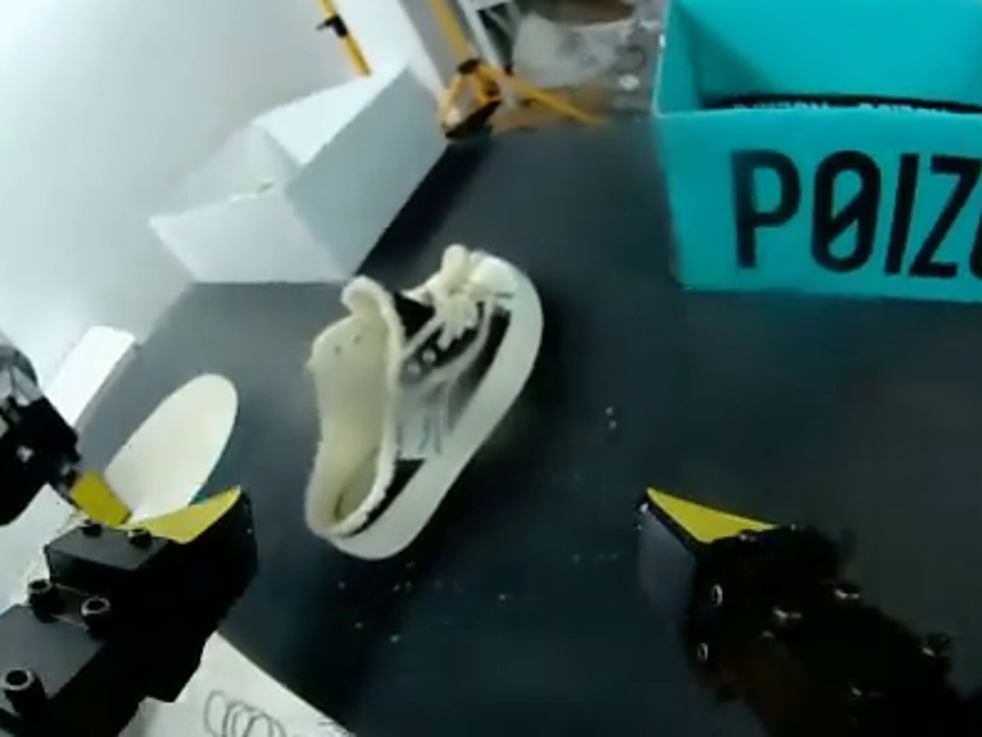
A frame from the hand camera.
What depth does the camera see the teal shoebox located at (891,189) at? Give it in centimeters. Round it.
24 centimeters

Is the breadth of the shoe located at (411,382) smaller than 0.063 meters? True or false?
False

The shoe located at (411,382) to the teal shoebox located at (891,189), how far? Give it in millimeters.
340 millimeters

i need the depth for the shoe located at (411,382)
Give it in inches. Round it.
13 inches

